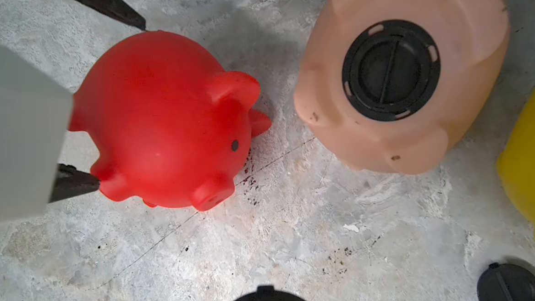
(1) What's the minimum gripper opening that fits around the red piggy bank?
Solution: 10.7 cm
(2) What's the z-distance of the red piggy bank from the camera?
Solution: 17.3 cm
